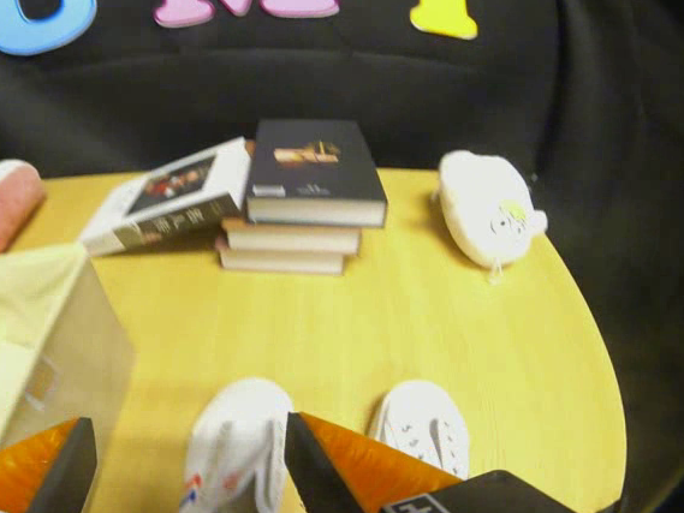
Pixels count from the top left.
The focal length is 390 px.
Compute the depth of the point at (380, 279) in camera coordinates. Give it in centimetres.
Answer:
51.4 centimetres.
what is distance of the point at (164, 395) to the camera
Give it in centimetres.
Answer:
34.3 centimetres from the camera.
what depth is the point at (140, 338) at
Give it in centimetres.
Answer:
Roughly 39.8 centimetres.
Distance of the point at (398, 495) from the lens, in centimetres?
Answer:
That's 8.7 centimetres.
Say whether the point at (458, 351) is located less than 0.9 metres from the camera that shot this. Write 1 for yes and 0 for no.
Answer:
1
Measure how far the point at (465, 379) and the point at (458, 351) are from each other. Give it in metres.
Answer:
0.041 metres or so.
